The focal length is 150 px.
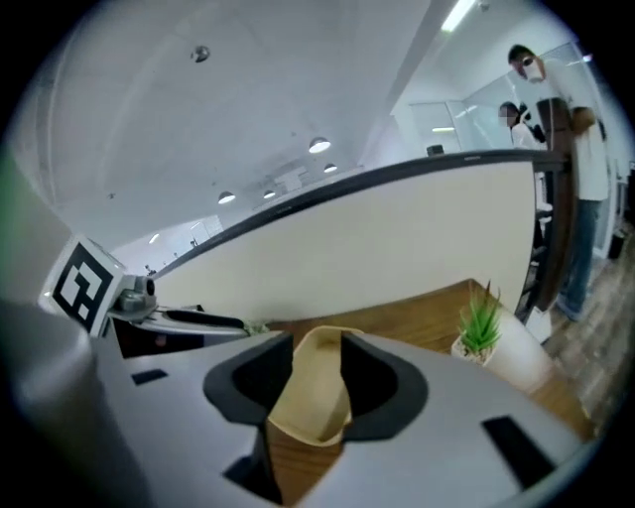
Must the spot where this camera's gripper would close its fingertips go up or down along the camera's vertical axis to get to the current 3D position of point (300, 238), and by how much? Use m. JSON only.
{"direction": "up", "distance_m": 0.092}

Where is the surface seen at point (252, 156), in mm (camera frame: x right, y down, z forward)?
(-2044, -3139, 3878)

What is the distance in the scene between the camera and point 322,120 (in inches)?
128.57

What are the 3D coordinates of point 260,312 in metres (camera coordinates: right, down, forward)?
(-0.167, 0.155, 0.398)

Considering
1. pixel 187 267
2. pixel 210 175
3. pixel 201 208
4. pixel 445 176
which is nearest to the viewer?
pixel 445 176

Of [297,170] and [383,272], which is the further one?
[297,170]

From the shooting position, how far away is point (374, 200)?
0.252 meters

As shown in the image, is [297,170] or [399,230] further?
[297,170]

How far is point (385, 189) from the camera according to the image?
0.791 feet

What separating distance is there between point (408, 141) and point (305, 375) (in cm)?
329.9

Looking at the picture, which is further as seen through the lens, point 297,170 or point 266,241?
point 297,170

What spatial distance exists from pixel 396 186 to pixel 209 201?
6343mm

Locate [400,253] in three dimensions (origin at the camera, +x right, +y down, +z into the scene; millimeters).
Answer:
(163, -9, 278)

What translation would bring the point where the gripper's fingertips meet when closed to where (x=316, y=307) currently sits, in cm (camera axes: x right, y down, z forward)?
(0.0, 6.8, 25.0)

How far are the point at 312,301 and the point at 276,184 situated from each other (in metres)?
6.365

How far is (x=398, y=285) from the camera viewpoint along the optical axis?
0.303 meters

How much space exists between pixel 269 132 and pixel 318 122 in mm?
1397

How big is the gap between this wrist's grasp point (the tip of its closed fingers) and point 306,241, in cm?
21.4

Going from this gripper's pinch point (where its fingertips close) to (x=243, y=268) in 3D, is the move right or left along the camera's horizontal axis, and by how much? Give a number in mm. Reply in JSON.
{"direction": "left", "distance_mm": 182}

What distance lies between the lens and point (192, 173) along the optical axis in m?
2.979

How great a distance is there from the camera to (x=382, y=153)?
124.19 inches

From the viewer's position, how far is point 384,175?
0.238 metres

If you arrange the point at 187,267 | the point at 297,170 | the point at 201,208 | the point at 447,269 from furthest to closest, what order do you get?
the point at 297,170
the point at 201,208
the point at 187,267
the point at 447,269

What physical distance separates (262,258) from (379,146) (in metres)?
4.281

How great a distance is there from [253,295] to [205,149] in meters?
4.352

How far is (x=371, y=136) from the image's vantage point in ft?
9.873

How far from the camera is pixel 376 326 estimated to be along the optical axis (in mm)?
277
